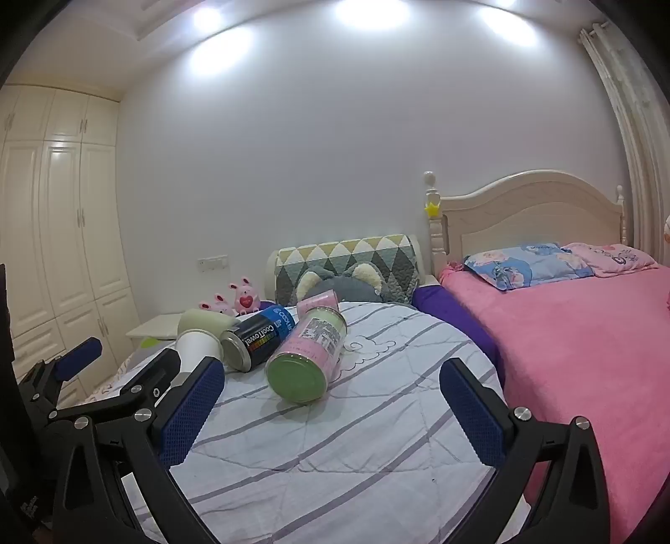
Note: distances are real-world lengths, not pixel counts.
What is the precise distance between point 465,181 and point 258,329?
50.51 inches

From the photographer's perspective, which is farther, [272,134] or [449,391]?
[272,134]

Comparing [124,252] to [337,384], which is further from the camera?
[124,252]

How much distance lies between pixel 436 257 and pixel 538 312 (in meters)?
0.67

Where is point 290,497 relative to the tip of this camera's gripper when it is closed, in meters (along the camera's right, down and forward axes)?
(-0.029, 0.113, 0.008)

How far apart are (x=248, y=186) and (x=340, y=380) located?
4.341 feet

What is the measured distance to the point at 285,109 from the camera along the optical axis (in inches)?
46.11

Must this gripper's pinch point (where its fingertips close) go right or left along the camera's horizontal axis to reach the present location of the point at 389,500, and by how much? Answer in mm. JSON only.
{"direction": "right", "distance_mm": 38}

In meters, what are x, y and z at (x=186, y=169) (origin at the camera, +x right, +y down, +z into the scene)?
(-0.921, -0.748, 1.343)

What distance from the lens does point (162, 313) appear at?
167.3 centimetres

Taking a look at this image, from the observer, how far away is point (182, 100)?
3.958 feet

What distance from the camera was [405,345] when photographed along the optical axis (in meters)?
0.34

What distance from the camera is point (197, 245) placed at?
4.834 ft

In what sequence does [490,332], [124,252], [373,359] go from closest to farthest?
[373,359], [490,332], [124,252]

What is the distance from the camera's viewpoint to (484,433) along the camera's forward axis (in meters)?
0.07

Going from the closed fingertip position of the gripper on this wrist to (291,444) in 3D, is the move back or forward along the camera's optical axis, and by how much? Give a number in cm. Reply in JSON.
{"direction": "forward", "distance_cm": 6.6}

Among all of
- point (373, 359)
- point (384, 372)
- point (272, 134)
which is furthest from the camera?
point (272, 134)

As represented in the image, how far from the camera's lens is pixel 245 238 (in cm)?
141.0

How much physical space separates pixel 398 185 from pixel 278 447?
1.27m

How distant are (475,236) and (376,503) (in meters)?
1.34

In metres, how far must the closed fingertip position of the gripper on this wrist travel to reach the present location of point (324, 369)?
0.13

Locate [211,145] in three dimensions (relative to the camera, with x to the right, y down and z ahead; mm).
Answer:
(-722, -856, 1280)

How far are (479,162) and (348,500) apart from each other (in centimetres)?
148.5

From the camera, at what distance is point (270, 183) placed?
1.30 meters

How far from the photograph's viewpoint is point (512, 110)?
952mm

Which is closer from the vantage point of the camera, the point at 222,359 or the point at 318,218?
the point at 222,359

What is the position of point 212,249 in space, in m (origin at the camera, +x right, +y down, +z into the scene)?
(-0.722, -0.231, 1.462)
